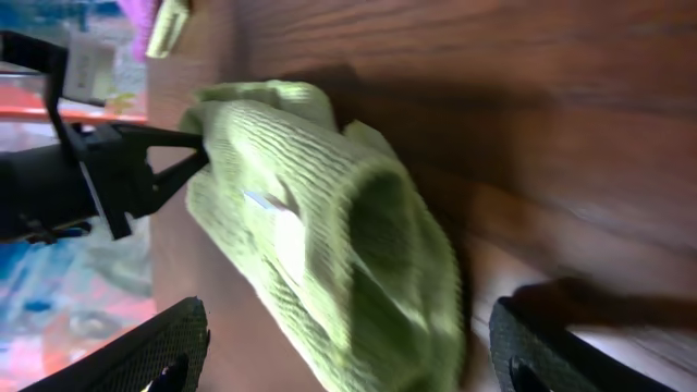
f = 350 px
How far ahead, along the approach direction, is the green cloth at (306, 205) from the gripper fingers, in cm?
1.8 centimeters.
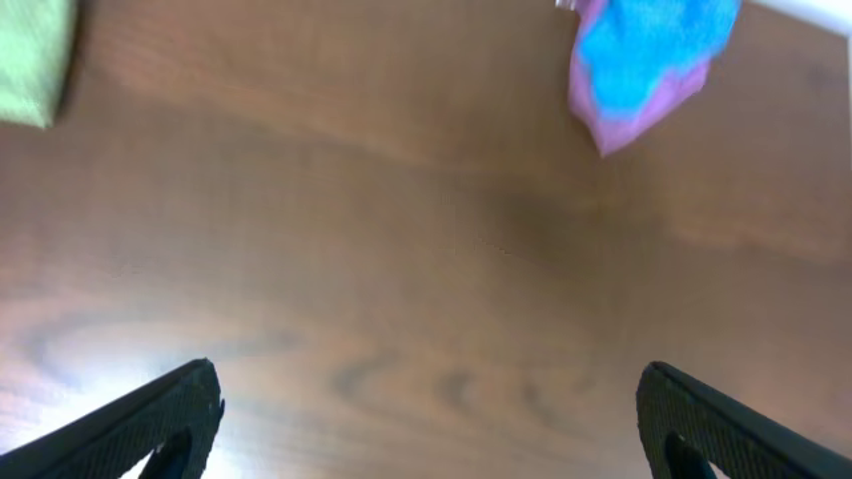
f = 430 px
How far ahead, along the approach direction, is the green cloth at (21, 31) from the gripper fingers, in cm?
30.1 centimeters.
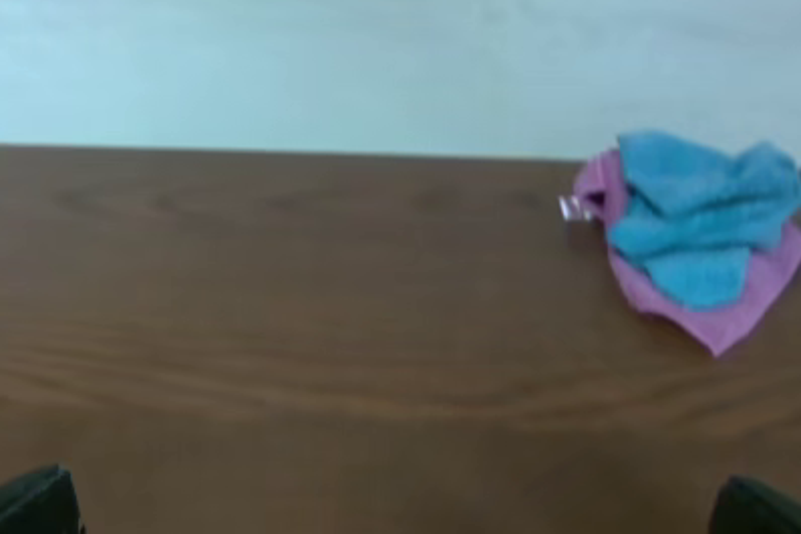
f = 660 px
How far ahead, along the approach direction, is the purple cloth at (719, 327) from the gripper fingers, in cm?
33.5 centimeters.
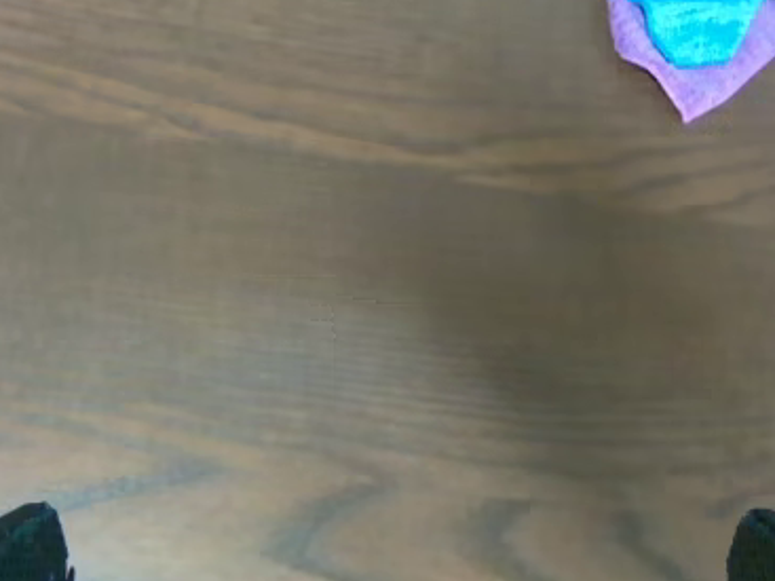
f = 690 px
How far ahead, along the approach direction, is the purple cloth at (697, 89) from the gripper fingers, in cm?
39.7 centimeters.
